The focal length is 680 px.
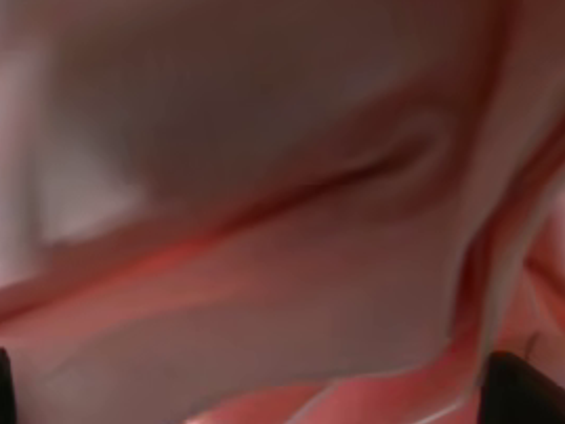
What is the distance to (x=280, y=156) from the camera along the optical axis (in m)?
0.117

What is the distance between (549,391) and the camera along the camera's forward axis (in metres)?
0.083

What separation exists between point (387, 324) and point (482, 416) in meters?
0.022

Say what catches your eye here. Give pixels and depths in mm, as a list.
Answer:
- pink cloth [211,97]: 114 mm

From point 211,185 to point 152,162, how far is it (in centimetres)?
1.1

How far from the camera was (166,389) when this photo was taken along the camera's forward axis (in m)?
0.115

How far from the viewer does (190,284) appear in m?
0.118

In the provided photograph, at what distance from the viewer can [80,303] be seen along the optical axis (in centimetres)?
11.8

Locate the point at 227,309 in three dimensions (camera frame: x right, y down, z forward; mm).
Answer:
(-9, 16, 117)

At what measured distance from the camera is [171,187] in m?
0.117

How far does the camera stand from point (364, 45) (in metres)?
0.116

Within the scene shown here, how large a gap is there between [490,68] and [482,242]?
1.19 inches

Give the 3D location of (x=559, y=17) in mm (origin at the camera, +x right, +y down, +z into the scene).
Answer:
(47, -33, 116)

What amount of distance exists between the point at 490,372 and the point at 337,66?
0.054m

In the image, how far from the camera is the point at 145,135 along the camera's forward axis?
0.114m
